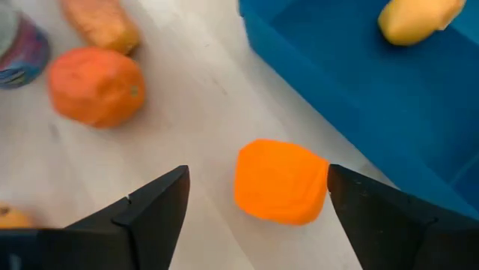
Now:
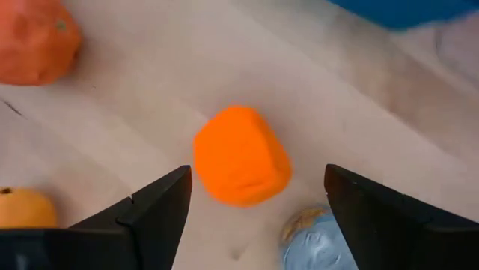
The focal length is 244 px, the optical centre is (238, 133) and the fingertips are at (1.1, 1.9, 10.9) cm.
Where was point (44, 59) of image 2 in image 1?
[107, 112]
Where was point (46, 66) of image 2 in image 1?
[106, 118]
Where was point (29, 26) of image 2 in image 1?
[111, 87]
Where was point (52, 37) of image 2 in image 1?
[123, 99]
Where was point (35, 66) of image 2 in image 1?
[98, 115]
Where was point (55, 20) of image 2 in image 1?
[132, 87]
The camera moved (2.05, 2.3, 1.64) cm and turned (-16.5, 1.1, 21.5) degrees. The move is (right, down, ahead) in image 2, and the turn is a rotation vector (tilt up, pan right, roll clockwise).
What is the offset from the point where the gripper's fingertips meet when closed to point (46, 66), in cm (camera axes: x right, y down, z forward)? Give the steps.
Same point in image 1: (106, 118)
Lens distortion: small
Without the rotation = (106, 118) rotated by (16.5, -1.1, -21.5) degrees = (86, 100)
Shift in x = 86 − 46 = 40 px
Pixels from centre = 86 − 238 = -152 px
Depth = (focal length × move right − pixels from centre × move ahead) / shift = (244 × 2.05 − (-152) × 1.64) / 40 = (500.2 − (-249.28)) / 40 = 749.48 / 40 = 18.7 cm
Right of the camera ≈ -14.9 cm
Down from the camera ≈ -5.2 cm
From the fingertips = (right, down, depth) − fingertips = (-14.9, -5.2, 18.7) − (1.1, 1.9, 10.9) = (-16.0, -7.1, 7.8) cm
Between the fingers? no
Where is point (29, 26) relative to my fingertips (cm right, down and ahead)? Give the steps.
Same point in image 1: (111, 87)
Lens distortion: small
Without the rotation = (111, 87) rotated by (16.5, -1.1, -21.5) degrees = (73, 66)
Shift in x = 73 − 29 = 44 px
Pixels from centre = 73 − 238 = -165 px
Depth = (focal length × move right − pixels from centre × move ahead) / shift = (244 × 2.05 − (-165) × 1.64) / 44 = (500.2 − (-270.6)) / 44 = 770.8 / 44 = 17.5 cm
Right of the camera = (x − centre x) × depth / focal length = (29 − 238) × 17.5 / 244 = -15.0 cm
Down from the camera = (y − centre y) × depth / focal length = (26 − 133) × 17.5 / 244 = -7.7 cm
From the fingertips = (right, down, depth) − fingertips = (-15.0, -7.7, 17.5) − (1.1, 1.9, 10.9) = (-16.1, -9.6, 6.6) cm
Between the fingers? no
